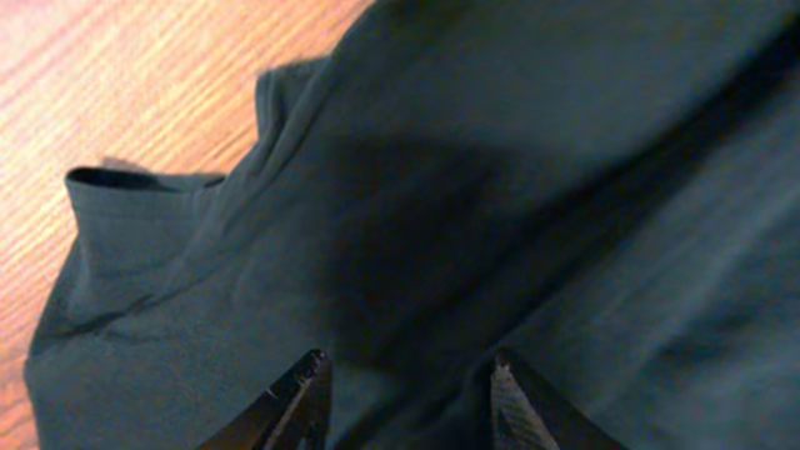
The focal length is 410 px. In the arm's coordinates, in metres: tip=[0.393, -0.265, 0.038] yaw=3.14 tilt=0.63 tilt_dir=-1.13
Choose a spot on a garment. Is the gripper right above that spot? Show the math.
Garment: at (484, 198)
Going straight down, the gripper lands at: (436, 340)
Error right in the image ~ 0.016 m
Error up in the image ~ 0.047 m
Image right, in the arm's axes = (cos(yaw), sin(yaw)) = (cos(3.14), sin(3.14)) = (-1.000, 0.002)
Image up, in the arm's axes = (-sin(yaw), cos(yaw)) = (-0.002, -1.000)
Move = error right * image right + error up * image up = 0.016 * (-1.000, 0.002) + 0.047 * (-0.002, -1.000) = (-0.016, -0.047) m
Goal = tip + move = (0.393, -0.265) + (-0.016, -0.047) = (0.377, -0.312) m
Length of the move = sqrt((-0.016)**2 + (-0.047)**2) = 0.050 m
Lined up (within 0.02 m)? 0.050 >= 0.02, so no
